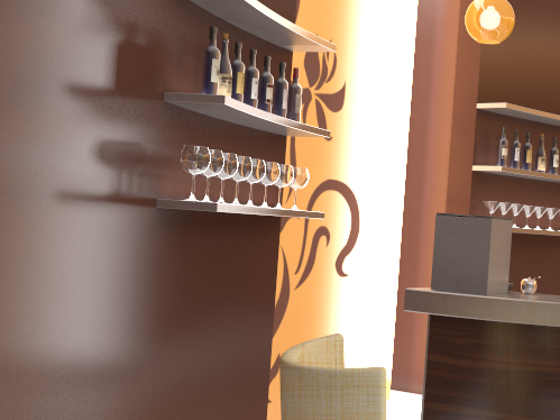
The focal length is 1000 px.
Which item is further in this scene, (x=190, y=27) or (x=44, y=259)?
(x=190, y=27)

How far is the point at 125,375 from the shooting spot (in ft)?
12.5

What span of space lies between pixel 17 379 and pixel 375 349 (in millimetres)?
5040

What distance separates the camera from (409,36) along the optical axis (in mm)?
7678

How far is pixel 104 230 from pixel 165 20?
949 mm

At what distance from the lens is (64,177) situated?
9.99ft

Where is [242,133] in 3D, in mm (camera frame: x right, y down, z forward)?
(-174, -369, 4835)

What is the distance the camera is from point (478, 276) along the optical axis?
4.24 meters

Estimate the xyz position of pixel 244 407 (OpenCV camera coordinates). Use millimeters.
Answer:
(-176, 988, 5030)

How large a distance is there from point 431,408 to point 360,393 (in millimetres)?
1894

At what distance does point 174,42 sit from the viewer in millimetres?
4072

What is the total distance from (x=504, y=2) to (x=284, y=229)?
203 cm

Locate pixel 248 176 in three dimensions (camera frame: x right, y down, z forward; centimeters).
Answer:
(-14, -15, 450)

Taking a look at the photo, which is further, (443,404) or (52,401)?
(443,404)

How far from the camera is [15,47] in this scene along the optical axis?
2.51 meters

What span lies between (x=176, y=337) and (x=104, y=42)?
4.78 ft

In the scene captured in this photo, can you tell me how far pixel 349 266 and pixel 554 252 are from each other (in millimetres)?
1755

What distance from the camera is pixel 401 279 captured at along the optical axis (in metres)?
8.21

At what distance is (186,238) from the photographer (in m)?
4.34

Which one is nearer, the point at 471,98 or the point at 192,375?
the point at 192,375

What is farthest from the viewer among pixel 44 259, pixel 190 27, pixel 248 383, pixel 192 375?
pixel 248 383

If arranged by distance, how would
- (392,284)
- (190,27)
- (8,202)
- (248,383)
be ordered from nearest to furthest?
(8,202) → (190,27) → (248,383) → (392,284)

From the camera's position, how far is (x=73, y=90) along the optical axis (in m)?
3.07
